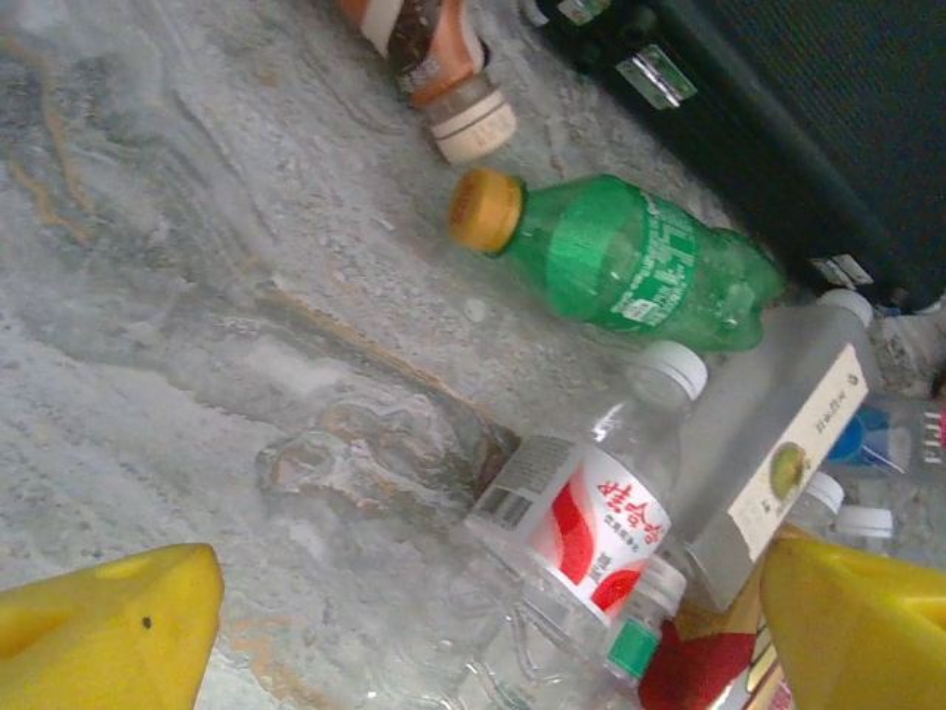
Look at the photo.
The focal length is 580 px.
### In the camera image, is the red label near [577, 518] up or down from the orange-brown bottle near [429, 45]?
down

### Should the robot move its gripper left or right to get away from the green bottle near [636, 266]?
left

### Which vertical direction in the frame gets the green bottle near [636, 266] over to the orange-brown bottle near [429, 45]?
up

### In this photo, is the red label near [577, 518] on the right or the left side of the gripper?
right

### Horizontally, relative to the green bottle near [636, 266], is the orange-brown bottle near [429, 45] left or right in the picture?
left

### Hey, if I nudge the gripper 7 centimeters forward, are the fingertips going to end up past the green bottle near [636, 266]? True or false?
False.

